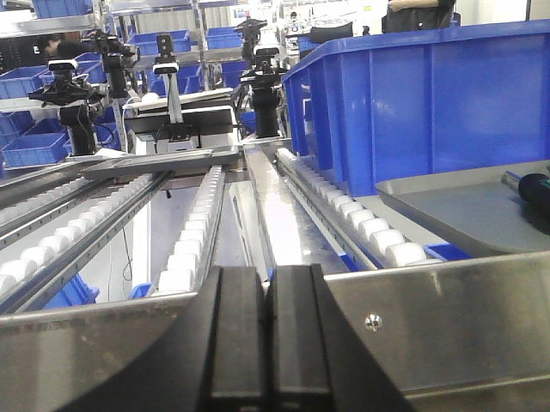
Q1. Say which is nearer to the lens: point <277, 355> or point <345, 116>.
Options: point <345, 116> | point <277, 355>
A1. point <277, 355>

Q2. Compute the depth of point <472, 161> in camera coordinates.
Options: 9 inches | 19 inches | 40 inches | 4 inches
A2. 19 inches

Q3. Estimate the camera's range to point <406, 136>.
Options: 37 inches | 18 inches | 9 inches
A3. 18 inches

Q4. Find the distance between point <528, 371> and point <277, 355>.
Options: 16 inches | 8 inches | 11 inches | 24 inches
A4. 8 inches

